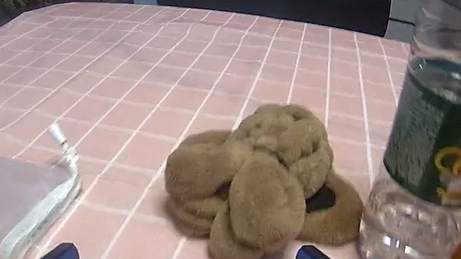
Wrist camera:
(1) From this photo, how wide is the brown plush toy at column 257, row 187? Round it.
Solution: About 10 cm.
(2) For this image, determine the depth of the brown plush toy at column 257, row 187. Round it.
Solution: 21 cm.
